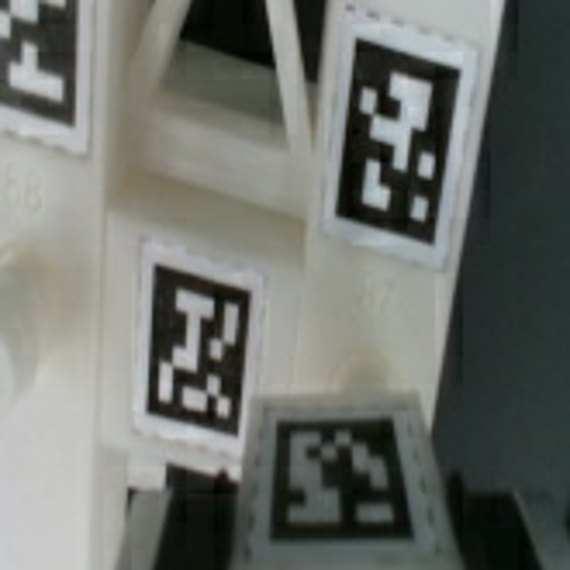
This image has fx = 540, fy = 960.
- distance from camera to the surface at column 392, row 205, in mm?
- About 110 mm.
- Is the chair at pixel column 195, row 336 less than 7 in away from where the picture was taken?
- Yes.
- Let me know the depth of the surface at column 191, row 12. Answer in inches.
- Looks like 7.8 in.
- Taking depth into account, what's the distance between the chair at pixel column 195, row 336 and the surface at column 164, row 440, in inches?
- roughly 0.7 in
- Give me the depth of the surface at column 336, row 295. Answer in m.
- Depth: 0.114 m.
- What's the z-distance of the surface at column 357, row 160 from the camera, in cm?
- It's roughly 10.8 cm from the lens.
